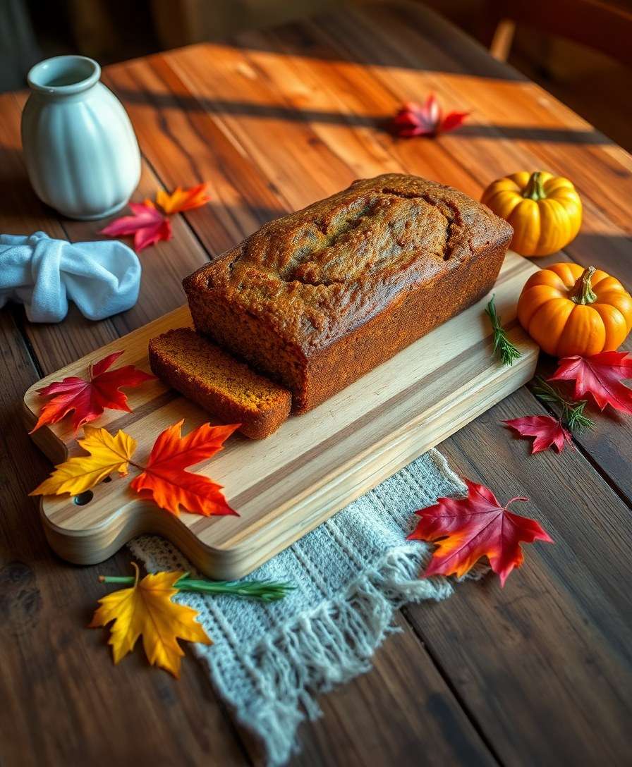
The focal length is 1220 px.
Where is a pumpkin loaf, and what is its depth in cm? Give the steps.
Position in the image: (349, 282)
Edges: (209, 335), (506, 223)
Size in the image = √((506 - 209)² + (335 - 223)²) = 317 px
Real size ≈ 23.0 cm
Distance from the camera = focal length × real size / size in the image = 1220 × 23.0 / 317 = 88.5 cm
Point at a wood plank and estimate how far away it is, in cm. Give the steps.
Position in the image: (298, 449)
Edges: (49, 529), (535, 357)
Size in the image = √((535 - 49)² + (529 - 357)²) = 516 px
Real size ≈ 36.3 cm
Distance from the camera = focal length × real size / size in the image = 1220 × 36.3 / 516 = 85.8 cm
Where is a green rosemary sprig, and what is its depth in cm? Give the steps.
Position in the image: (220, 586)
Edges: (99, 579), (292, 590)
Size in the image = √((292 - 99)² + (590 - 579)²) = 193 px
Real size ≈ 12.8 cm
Distance from the camera = focal length × real size / size in the image = 1220 × 12.8 / 193 = 80.9 cm
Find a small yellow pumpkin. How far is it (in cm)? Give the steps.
Position in the image: (536, 210)
Edges: (492, 182), (576, 235)
Size in the image = √((576 - 492)² + (235 - 182)²) = 99 px
Real size ≈ 8.2 cm
Distance from the camera = focal length × real size / size in the image = 1220 × 8.2 / 99 = 101.1 cm
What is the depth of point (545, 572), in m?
0.822
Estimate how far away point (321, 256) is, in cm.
87.6
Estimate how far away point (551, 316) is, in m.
0.912
